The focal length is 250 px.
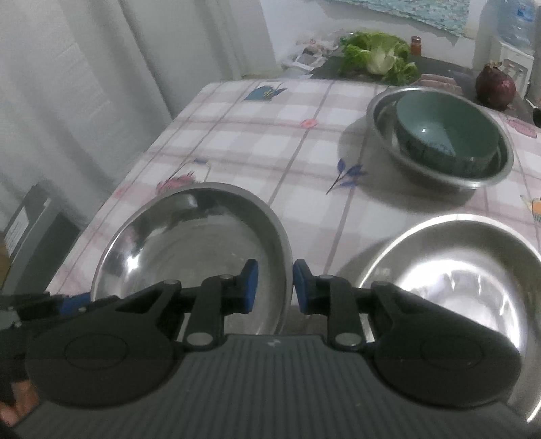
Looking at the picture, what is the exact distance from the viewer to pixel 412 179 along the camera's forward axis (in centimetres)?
22.2

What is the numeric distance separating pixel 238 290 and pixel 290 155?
215mm

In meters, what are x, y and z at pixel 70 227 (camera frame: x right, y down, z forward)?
(-0.644, 0.067, 0.605)

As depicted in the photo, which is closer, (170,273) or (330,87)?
(170,273)

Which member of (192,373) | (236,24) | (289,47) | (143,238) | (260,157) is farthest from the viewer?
(289,47)

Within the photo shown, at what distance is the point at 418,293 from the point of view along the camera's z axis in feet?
0.539

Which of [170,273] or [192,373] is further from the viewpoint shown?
[170,273]

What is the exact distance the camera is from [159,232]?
19.9cm

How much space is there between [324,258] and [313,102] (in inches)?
9.55

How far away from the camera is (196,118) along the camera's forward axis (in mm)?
392

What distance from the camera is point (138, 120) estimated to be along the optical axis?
1.055 m

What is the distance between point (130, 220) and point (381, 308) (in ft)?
0.658

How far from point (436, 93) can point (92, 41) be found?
119.6 cm

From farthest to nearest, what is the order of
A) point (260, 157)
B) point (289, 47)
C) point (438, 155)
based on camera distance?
point (289, 47), point (260, 157), point (438, 155)

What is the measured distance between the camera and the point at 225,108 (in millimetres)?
389

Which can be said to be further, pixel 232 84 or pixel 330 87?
pixel 232 84

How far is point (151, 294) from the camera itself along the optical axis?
80 millimetres

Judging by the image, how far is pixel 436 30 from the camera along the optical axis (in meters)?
1.157

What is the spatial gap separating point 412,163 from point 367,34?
1.405 feet

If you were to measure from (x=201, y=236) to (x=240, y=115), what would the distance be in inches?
9.23

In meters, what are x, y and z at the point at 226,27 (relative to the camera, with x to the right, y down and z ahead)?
(-0.299, -1.119, 1.269)

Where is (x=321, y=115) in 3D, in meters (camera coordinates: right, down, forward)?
(0.063, -0.123, 0.323)

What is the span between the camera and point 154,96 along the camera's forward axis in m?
1.045
